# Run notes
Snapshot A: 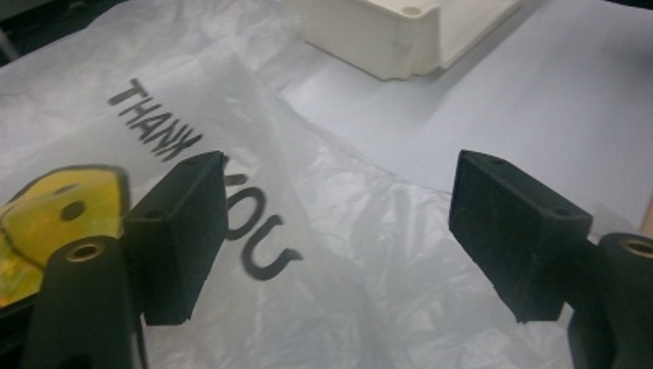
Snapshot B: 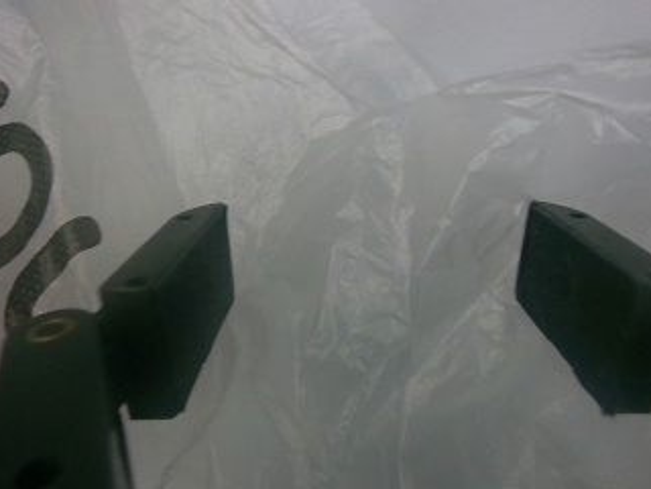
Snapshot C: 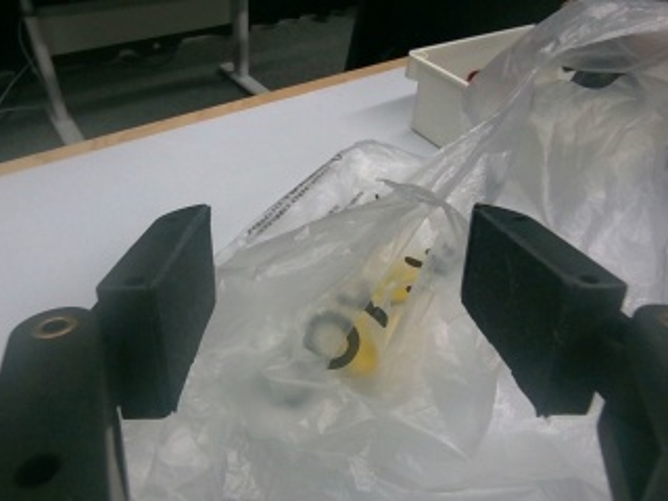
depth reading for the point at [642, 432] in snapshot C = 6.5cm
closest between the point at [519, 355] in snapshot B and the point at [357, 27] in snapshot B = the point at [519, 355] in snapshot B
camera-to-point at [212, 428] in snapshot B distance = 14.3cm
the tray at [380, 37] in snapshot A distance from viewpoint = 32.9cm
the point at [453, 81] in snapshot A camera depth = 36.9cm
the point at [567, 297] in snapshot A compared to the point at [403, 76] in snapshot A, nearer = the point at [567, 297] in snapshot A
